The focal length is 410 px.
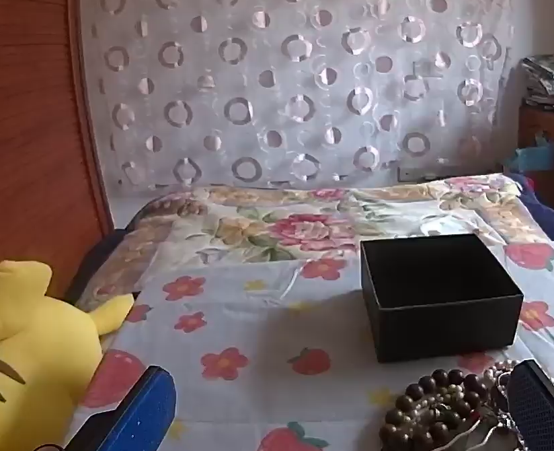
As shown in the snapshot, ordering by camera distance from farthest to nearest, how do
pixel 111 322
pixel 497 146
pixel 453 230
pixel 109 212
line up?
pixel 497 146
pixel 109 212
pixel 453 230
pixel 111 322

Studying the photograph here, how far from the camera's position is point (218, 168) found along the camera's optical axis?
88.89 inches

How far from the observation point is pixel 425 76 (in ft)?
6.62

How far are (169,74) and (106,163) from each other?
2.046ft

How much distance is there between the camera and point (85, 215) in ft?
4.02

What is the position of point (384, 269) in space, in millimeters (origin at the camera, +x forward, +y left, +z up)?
(423, -113, -46)

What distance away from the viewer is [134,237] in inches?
49.31

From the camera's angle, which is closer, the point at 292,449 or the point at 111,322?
the point at 292,449

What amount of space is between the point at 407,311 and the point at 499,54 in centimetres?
221.6

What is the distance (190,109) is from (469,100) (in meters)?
1.52

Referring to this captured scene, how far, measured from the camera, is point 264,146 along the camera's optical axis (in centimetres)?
220.6

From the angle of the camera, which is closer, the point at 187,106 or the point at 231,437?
the point at 231,437

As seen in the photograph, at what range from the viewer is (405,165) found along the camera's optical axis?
2.23m

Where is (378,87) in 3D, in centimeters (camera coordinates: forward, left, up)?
(207.4, -52.2, 74.0)

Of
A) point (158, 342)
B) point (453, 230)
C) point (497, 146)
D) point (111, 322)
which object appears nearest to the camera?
point (158, 342)

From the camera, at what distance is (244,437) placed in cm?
27.7

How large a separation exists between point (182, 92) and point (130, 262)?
129.8cm

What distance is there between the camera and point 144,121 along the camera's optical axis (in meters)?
2.15

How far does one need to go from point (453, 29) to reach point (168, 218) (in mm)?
1734

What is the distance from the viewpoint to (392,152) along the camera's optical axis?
2205mm

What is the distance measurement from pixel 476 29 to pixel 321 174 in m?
1.20

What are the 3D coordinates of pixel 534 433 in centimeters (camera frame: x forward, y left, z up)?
(7.7, -6.1, -5.1)
